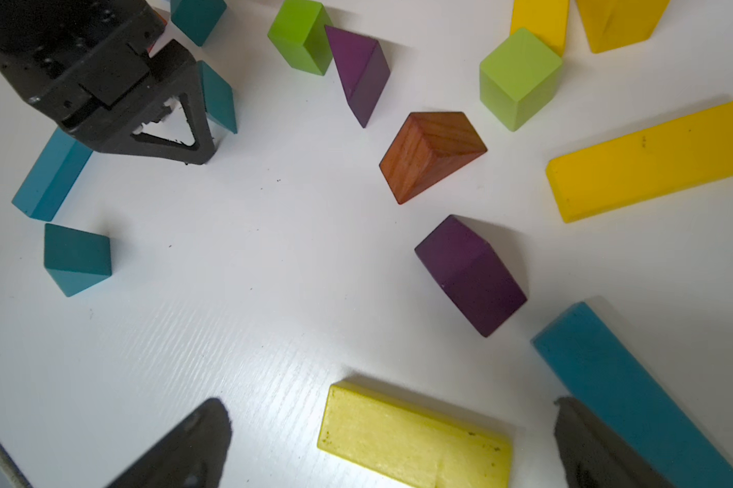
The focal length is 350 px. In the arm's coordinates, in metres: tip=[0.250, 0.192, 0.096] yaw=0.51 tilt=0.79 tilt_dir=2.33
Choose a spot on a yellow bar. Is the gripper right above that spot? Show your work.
Yellow bar: at (412, 451)
Where the gripper would land: (429, 381)
Gap right in the picture: about -0.006 m
Gap up in the picture: about -0.027 m
Picture right, in the arm's axes = (cos(yaw), sin(yaw)) = (cos(0.51), sin(0.51)) = (0.873, 0.488)
Picture up, in the arm's axes = (-sin(yaw), cos(yaw)) = (-0.488, 0.873)
Move = gap right * picture right + gap up * picture up = -0.006 * (0.873, 0.488) + (-0.027) * (-0.488, 0.873) = (0.008, -0.026) m
Goal = tip + move = (0.250, 0.192) + (0.008, -0.026) = (0.258, 0.166) m
Distance to move = sqrt(0.008^2 + (-0.026)^2) = 0.027 m
Lined up (within 0.02 m)? 0.027 >= 0.02, so no
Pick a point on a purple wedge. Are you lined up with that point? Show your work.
Purple wedge: at (470, 273)
Where the gripper would land: (429, 381)
Gap right in the picture: about 0.024 m
Gap up in the picture: about 0.047 m
Picture right, in the arm's axes = (cos(yaw), sin(yaw)) = (cos(0.51), sin(0.51)) = (0.873, 0.488)
Picture up, in the arm's axes = (-sin(yaw), cos(yaw)) = (-0.488, 0.873)
Move = gap right * picture right + gap up * picture up = 0.024 * (0.873, 0.488) + 0.047 * (-0.488, 0.873) = (-0.002, 0.053) m
Goal = tip + move = (0.250, 0.192) + (-0.002, 0.053) = (0.248, 0.245) m
Distance to move = sqrt((-0.002)^2 + 0.053^2) = 0.053 m
Lined up (within 0.02 m)? 0.053 >= 0.02, so no
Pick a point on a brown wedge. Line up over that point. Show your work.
Brown wedge: at (428, 153)
Where the gripper would land: (429, 381)
Gap right in the picture: about 0.008 m
Gap up in the picture: about 0.104 m
Picture right, in the arm's axes = (cos(yaw), sin(yaw)) = (cos(0.51), sin(0.51)) = (0.873, 0.488)
Picture up, in the arm's axes = (-sin(yaw), cos(yaw)) = (-0.488, 0.873)
Move = gap right * picture right + gap up * picture up = 0.008 * (0.873, 0.488) + 0.104 * (-0.488, 0.873) = (-0.044, 0.095) m
Goal = tip + move = (0.250, 0.192) + (-0.044, 0.095) = (0.206, 0.287) m
Distance to move = sqrt((-0.044)^2 + 0.095^2) = 0.105 m
Lined up to begin with (within 0.02 m)? 0.105 >= 0.02, so no
